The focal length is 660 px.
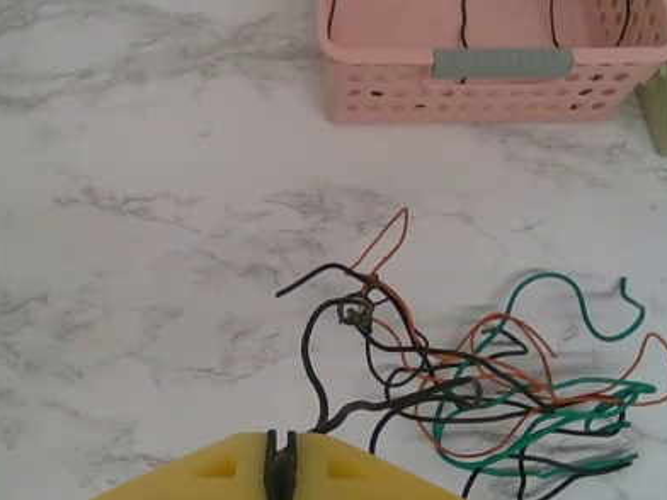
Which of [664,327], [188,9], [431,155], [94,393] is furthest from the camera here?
[188,9]

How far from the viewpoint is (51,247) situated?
410mm

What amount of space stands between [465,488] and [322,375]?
0.099 meters

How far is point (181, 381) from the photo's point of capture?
1.245ft

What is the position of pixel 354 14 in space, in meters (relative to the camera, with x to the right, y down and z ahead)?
(0.015, -0.174, 0.499)

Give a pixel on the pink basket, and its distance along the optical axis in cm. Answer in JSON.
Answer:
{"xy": [490, 90], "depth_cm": 42.5}

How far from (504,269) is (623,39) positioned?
0.578 feet

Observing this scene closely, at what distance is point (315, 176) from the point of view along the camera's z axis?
44.4cm

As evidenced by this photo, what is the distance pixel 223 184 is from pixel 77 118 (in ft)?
0.389

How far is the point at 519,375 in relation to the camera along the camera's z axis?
0.392 m

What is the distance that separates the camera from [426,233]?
430 millimetres

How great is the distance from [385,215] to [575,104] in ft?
0.479

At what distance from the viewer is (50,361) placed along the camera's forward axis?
1.244 feet

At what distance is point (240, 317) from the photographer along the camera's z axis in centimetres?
39.8

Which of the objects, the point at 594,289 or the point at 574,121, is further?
the point at 574,121

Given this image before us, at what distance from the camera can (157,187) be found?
1.420 ft

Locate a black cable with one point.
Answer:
(307, 351)

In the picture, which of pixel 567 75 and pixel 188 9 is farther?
pixel 188 9

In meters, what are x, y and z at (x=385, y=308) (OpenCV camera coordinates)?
(0.031, 0.036, 0.407)
